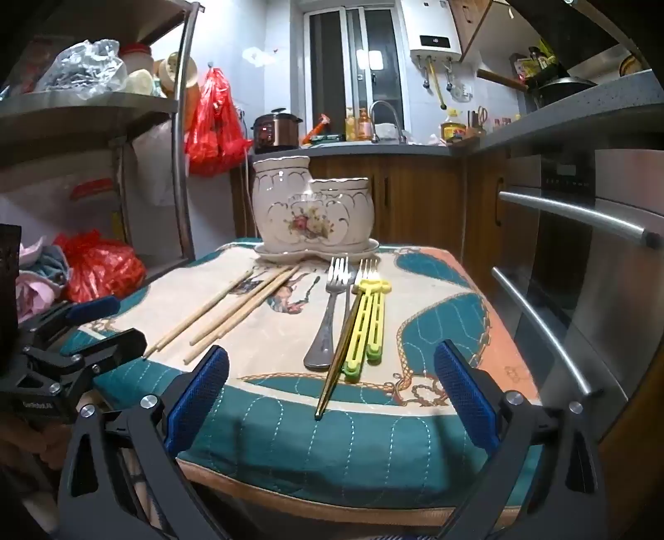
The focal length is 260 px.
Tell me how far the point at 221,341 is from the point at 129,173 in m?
0.880

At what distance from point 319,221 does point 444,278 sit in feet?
0.571

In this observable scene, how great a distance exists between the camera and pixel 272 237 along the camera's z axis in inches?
13.83

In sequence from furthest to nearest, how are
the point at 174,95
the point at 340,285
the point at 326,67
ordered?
the point at 326,67 → the point at 174,95 → the point at 340,285

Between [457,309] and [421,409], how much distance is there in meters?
0.123

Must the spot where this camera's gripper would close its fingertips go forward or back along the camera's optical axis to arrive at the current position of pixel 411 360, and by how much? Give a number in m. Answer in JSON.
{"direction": "forward", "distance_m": 0.031}

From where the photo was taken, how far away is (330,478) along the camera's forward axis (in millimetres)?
93

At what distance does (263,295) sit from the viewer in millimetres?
261

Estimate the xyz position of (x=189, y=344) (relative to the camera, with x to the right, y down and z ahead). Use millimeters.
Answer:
(-114, 56, 175)

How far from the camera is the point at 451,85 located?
1.228 m

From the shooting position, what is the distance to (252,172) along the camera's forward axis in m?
1.238

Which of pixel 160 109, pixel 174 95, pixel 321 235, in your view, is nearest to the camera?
pixel 321 235

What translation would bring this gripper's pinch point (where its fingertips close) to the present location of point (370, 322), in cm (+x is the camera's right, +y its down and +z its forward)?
(3.0, 0.2, 7.3)

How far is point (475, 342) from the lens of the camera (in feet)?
0.550

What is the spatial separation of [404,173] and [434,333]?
1.045 m

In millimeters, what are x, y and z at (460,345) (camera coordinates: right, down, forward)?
(95, 53, 168)

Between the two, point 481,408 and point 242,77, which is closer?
point 481,408

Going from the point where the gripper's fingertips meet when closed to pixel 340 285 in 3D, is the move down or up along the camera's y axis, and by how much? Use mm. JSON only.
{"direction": "up", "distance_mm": 24}

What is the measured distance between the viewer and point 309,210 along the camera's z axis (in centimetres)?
33.1

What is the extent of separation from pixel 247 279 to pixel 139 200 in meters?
0.766

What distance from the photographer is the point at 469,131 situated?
3.945 ft

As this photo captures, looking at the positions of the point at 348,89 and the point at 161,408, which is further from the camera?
the point at 348,89

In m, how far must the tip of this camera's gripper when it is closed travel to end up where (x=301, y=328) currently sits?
0.082

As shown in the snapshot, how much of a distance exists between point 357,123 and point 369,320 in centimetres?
173.7

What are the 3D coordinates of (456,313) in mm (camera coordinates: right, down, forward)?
(111, 35, 209)

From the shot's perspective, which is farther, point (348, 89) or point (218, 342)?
point (348, 89)

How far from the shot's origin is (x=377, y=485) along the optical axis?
3.46 inches
